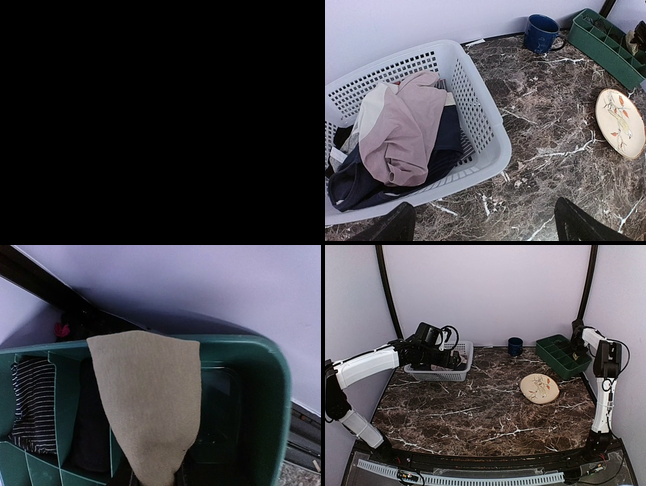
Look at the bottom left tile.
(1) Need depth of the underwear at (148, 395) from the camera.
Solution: That's 70 millimetres.
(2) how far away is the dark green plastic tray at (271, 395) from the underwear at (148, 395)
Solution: Approximately 92 millimetres.
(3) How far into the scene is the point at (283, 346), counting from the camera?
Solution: It's 93 millimetres away.
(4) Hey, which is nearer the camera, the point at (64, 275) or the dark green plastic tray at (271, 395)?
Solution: The dark green plastic tray at (271, 395) sits closer.
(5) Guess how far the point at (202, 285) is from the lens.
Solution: The camera is 87 millimetres from the point at (202, 285).
